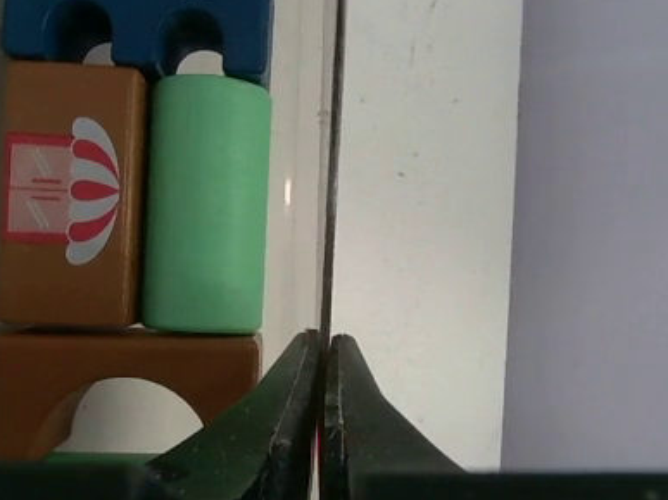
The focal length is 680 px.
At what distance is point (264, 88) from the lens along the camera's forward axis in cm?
17.0

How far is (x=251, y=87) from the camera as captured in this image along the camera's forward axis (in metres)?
0.162

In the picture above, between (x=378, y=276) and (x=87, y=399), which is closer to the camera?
(x=87, y=399)

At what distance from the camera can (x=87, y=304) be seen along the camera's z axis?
0.152m

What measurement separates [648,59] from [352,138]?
355 mm

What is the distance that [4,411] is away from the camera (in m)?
0.150

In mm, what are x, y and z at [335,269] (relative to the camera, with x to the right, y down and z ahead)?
(1, 9, 309)

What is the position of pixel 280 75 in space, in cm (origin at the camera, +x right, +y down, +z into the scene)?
(-2.1, -7.0, 27.4)

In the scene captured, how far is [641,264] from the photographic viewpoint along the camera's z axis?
0.534m

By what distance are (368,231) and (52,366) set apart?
0.663ft

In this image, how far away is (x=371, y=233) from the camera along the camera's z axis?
1.107 feet

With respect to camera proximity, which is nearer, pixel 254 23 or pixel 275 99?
pixel 254 23

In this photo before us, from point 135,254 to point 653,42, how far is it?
0.530 metres

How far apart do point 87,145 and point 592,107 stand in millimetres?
508

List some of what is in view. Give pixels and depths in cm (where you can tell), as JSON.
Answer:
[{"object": "clear box", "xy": [337, 112]}, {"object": "wooden blocks", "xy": [137, 0], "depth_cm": 15.8}]

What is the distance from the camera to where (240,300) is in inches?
6.28

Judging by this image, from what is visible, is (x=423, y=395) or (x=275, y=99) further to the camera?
(x=423, y=395)

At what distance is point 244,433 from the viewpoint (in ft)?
0.295
